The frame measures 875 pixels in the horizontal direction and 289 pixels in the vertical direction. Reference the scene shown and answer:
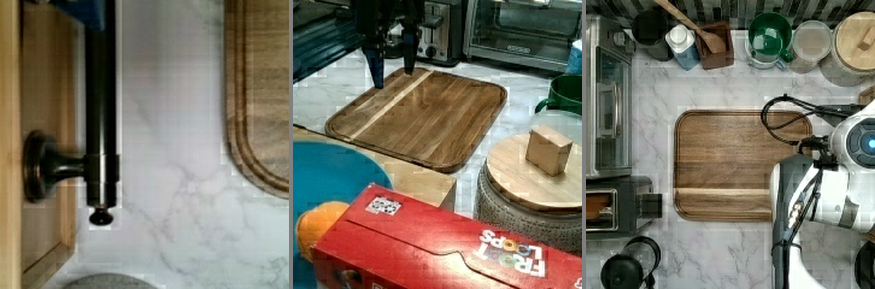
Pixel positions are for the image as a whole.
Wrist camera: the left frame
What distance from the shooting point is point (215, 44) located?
36.0 centimetres

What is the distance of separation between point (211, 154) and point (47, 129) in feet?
0.460

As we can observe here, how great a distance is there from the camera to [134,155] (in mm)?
372

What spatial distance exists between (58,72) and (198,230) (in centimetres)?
17.9

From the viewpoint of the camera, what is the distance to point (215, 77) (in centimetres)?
36.1

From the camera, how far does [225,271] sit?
1.201 feet

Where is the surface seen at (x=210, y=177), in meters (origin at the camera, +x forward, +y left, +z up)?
(0.365, -0.056, -0.028)

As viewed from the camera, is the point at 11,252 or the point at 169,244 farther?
the point at 169,244

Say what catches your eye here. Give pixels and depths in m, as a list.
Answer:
- smooth dark cylinder (100,107): 0.281 m

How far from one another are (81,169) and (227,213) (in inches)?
5.69

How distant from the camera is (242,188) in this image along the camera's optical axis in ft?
1.186

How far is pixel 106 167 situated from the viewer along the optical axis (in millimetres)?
281

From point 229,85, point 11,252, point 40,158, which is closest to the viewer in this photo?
point 11,252

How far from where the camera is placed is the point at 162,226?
1.217ft

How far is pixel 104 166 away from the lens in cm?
28.1

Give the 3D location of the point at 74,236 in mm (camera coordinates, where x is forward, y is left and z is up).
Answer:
(376, 62, -82)

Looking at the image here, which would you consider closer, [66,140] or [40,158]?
[40,158]

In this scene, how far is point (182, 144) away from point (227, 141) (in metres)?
0.038
